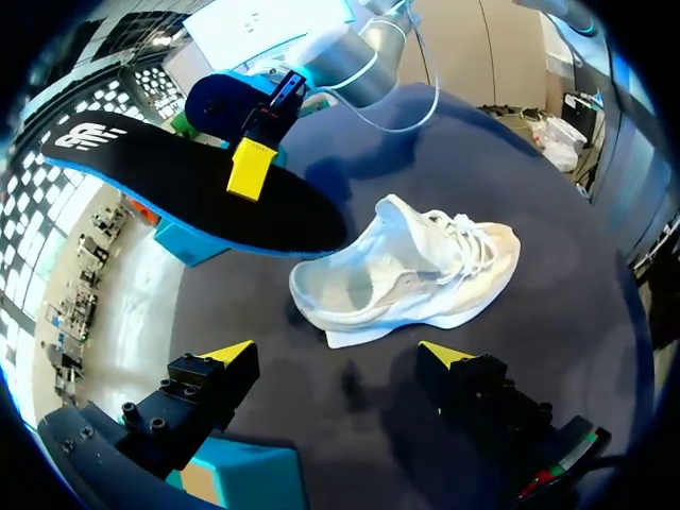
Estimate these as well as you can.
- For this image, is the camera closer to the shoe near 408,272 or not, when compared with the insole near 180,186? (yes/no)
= No.
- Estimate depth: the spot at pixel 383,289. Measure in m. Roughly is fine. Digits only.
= 0.20
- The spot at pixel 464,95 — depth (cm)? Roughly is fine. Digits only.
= 155
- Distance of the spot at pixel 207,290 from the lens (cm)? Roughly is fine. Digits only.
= 43
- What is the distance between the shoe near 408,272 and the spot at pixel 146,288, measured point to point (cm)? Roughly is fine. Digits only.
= 338
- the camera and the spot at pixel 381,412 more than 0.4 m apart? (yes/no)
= No.
